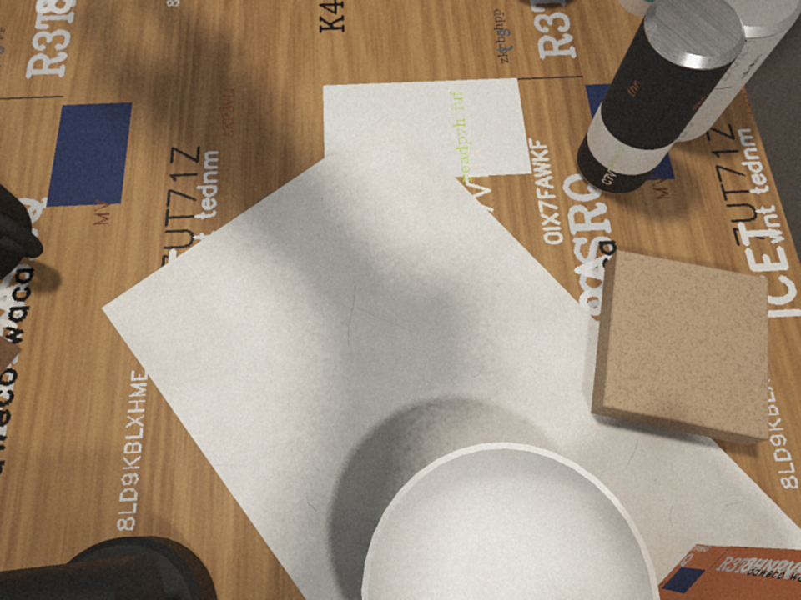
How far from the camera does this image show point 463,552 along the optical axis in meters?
0.347

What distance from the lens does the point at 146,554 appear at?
31.7cm

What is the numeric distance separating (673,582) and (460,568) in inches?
4.52

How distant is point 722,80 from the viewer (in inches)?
15.19

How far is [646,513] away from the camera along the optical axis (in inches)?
14.15

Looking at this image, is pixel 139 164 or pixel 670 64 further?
pixel 139 164

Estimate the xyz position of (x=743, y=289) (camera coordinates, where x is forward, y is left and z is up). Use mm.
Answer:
(383, -215, 7)

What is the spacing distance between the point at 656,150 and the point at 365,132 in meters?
0.199

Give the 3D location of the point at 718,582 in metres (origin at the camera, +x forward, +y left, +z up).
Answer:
(0.294, -0.153, -0.136)

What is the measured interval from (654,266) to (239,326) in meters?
0.268

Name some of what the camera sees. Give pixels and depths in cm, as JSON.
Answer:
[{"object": "can", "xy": [658, 90], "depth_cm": 33.5}]

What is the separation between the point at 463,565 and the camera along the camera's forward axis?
0.345m

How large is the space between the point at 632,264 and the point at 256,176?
0.263 meters

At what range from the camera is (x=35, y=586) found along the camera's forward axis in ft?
0.783

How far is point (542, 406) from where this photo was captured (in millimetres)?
381

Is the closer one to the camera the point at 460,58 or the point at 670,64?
the point at 670,64

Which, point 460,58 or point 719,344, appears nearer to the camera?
point 719,344

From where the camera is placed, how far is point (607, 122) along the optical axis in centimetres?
38.2
